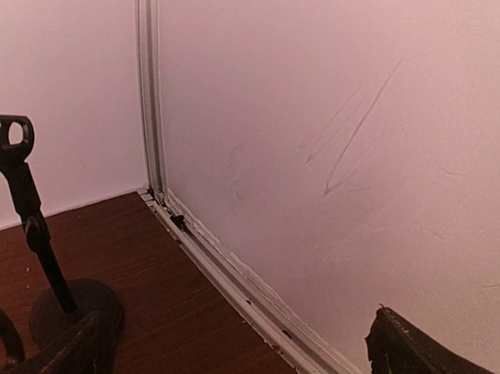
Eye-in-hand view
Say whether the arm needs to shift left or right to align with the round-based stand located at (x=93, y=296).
left

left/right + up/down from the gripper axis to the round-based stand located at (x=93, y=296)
left: 165 mm / down: 165 mm

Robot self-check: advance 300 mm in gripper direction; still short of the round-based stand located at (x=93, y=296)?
nope

